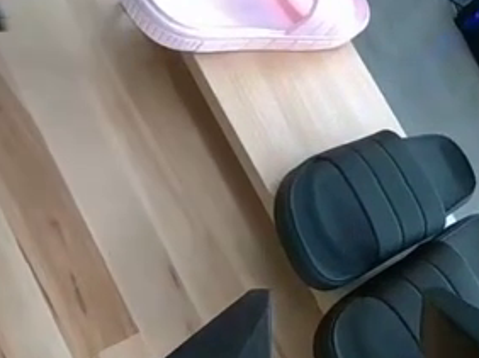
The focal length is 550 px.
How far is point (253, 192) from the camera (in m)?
0.46
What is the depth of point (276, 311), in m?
0.42
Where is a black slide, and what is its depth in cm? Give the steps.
Location: (367, 197)
Opposite edges: (342, 146), (401, 251)
Size in the image = sqrt((401 - 342)^2 + (251 - 146)^2) = 120 px
Actual size ≈ 8.7 cm
Distance from the camera = focal length * actual size / size in the image = 550 * 8.7 / 120 = 39.9 cm
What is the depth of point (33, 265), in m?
0.33
